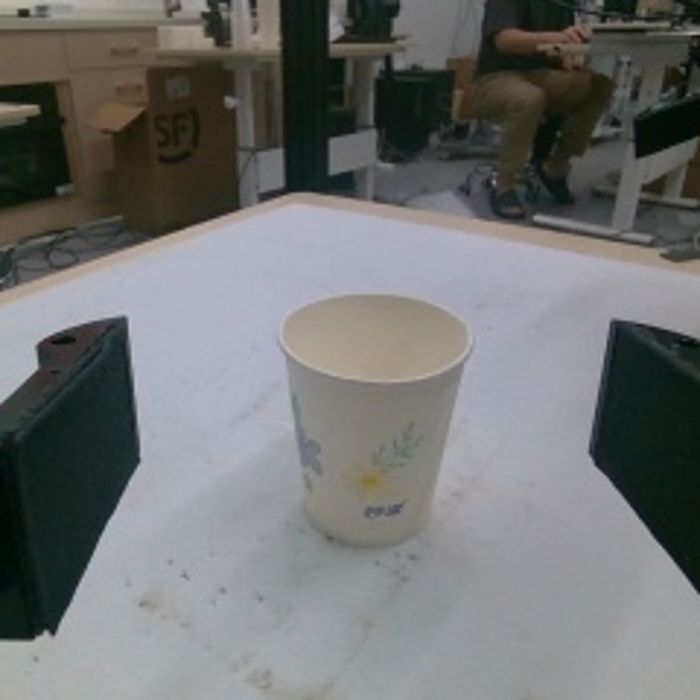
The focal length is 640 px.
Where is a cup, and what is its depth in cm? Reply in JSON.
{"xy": [374, 415], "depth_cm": 20.9}
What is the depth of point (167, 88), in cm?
247.1
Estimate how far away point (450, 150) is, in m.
4.072
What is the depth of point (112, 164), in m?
2.893
